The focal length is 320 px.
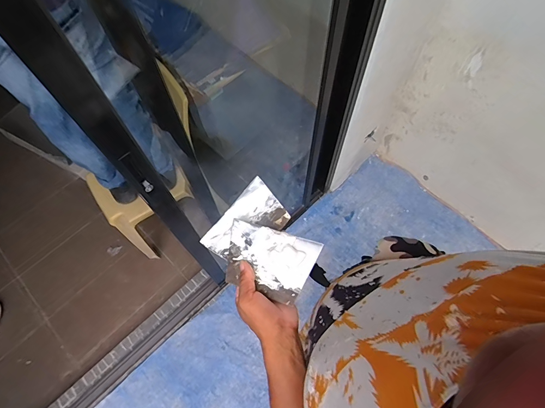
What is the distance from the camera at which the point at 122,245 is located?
1.890 m

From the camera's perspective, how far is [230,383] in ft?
4.798

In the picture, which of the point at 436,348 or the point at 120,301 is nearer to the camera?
the point at 436,348

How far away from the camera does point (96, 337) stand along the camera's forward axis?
5.622ft

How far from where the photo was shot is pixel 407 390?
22.2 centimetres

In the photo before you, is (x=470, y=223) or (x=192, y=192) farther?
(x=470, y=223)

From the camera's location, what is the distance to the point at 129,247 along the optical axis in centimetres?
188.1

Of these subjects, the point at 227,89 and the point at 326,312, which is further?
the point at 227,89

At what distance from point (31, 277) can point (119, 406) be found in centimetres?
96.2

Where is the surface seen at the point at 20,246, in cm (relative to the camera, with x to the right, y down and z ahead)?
(-155.3, 26.1, 199.4)

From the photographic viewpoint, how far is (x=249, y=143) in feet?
6.844

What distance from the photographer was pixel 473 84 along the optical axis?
4.252 feet

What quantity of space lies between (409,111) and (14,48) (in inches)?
64.50

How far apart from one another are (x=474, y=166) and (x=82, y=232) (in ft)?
7.328

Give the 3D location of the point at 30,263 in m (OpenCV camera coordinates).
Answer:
(-1.447, 0.354, 1.933)

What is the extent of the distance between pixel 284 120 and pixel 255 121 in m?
0.203

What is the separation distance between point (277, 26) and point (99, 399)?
201.6 cm

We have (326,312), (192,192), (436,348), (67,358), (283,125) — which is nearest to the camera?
(436,348)

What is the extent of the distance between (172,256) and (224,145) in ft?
2.429

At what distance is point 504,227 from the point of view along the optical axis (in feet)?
5.798

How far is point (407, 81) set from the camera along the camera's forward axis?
4.967 feet

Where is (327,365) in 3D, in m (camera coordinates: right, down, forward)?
(0.052, 0.151, 0.300)

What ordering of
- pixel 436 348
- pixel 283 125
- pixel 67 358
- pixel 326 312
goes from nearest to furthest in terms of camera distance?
pixel 436 348 < pixel 326 312 < pixel 67 358 < pixel 283 125
